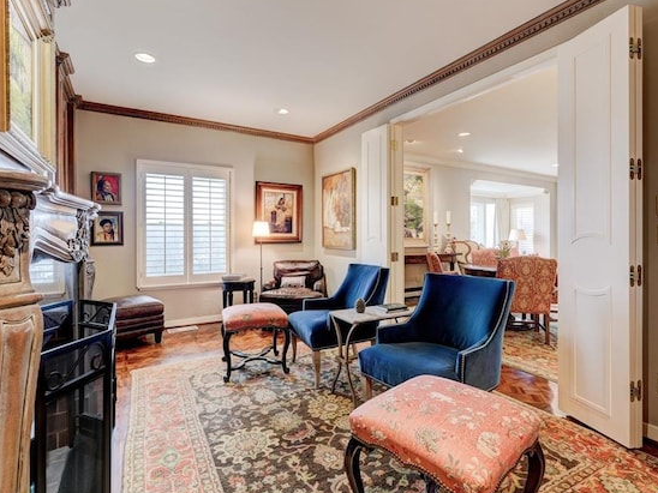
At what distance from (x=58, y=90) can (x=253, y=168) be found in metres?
2.43

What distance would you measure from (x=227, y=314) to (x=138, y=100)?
287 cm

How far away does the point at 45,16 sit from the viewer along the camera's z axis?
1875 mm

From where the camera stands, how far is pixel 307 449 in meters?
1.93

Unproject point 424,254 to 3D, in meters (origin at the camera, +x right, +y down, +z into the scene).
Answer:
(1.90, 0.17, 6.68)

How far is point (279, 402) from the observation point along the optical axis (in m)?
2.49

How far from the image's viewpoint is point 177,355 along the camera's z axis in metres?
3.56

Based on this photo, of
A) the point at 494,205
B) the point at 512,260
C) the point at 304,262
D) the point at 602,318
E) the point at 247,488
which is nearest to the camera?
the point at 247,488

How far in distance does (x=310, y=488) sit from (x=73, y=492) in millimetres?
989

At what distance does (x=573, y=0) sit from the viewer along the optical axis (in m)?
2.18

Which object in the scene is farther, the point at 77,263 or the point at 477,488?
the point at 77,263

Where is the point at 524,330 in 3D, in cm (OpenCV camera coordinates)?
(255, 109, 436)

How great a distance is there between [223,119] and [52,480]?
4.26 meters

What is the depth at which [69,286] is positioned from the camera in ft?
7.07

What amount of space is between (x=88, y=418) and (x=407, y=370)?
1595 mm

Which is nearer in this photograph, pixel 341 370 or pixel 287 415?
pixel 287 415

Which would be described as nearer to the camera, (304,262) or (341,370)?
(341,370)

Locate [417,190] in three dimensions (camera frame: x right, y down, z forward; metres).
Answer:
(1.76, -1.12, 6.70)

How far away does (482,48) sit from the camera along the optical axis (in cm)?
279

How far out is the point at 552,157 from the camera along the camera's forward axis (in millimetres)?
6479

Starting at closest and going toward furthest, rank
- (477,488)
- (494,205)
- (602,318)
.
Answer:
1. (477,488)
2. (602,318)
3. (494,205)

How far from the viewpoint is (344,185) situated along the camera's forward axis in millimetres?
4716

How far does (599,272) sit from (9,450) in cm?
264
